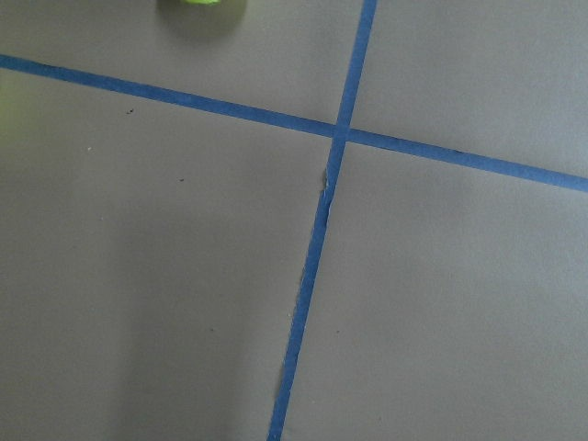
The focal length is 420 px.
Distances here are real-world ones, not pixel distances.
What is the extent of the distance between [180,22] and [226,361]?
25.9 cm

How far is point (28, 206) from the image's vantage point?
0.323 m

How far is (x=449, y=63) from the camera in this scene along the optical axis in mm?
318

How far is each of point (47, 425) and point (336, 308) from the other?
238 millimetres

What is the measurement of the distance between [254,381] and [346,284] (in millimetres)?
101

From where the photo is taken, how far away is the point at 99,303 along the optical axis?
32.2cm

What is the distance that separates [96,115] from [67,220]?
0.083 m

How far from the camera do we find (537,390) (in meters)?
0.317

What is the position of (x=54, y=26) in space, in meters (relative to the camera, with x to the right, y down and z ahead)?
(-0.183, -0.147, 0.322)

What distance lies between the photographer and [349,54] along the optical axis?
319 millimetres

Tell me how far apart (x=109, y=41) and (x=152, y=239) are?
0.153m

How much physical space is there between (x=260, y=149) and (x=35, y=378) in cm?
24.5

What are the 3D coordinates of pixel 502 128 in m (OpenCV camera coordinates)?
(0.155, -0.068, 0.318)

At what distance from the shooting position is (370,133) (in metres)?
0.319

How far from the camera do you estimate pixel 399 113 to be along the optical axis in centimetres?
31.9

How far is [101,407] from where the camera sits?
1.057 ft

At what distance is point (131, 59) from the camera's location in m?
0.321

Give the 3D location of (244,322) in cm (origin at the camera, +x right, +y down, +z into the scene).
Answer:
(-3.8, 7.8, 32.1)
